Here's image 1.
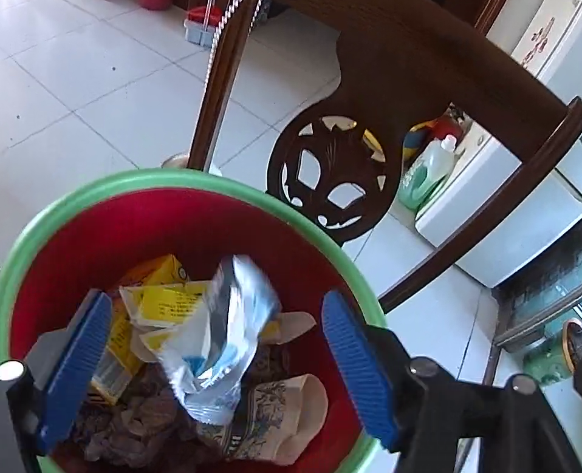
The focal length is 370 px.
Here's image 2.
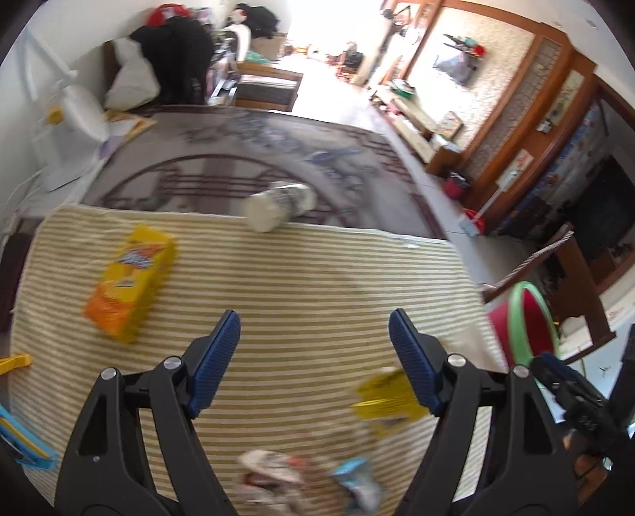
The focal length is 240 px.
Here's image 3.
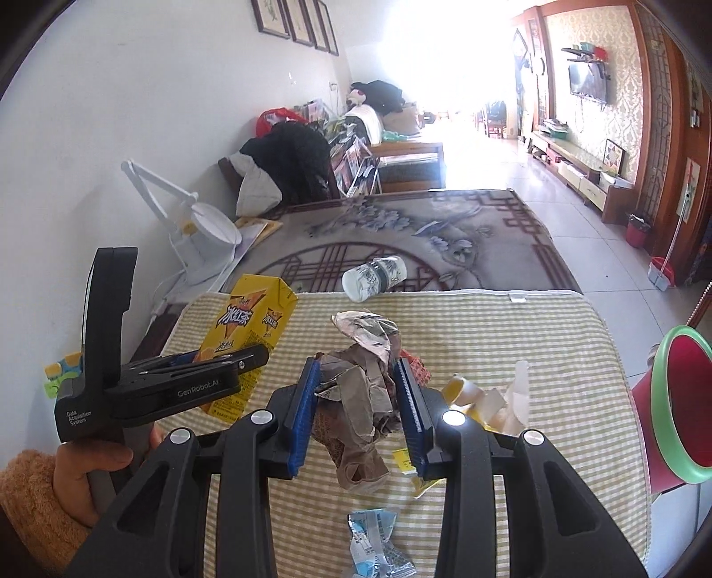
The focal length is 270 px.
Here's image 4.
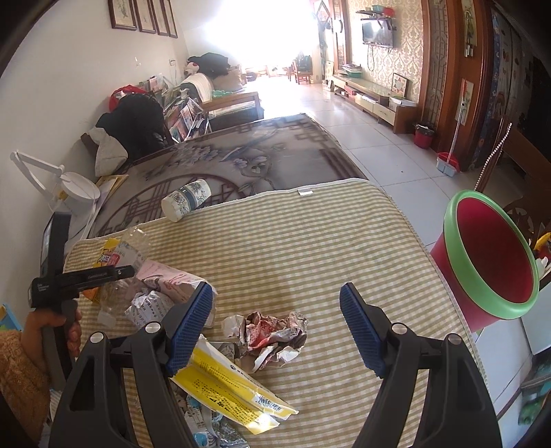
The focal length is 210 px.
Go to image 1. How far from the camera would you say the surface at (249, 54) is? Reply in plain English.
The camera is 1.82 metres from the surface at (249, 54).
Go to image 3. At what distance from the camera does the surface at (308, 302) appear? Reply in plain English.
Close to 0.46 metres.
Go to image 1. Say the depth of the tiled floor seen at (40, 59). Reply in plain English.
Roughly 1.31 metres.
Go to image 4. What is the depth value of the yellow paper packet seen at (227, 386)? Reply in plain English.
About 0.15 metres from the camera.
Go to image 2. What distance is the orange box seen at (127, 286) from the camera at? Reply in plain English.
It's 0.19 metres away.
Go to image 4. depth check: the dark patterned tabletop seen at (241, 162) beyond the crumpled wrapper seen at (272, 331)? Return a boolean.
True
